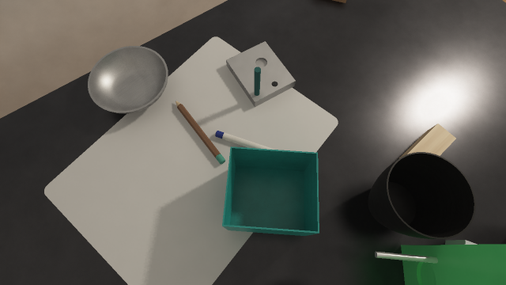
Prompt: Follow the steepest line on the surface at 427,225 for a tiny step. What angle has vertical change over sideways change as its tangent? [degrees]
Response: Around 77°.

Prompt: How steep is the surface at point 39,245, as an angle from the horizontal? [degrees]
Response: Around 0°.

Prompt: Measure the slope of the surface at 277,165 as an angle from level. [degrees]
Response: Around 90°.

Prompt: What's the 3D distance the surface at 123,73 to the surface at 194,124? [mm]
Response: Around 153 mm.

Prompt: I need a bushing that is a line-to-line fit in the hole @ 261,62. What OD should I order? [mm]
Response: Around 19 mm.

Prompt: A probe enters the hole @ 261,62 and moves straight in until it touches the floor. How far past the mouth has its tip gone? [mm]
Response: Around 4 mm.

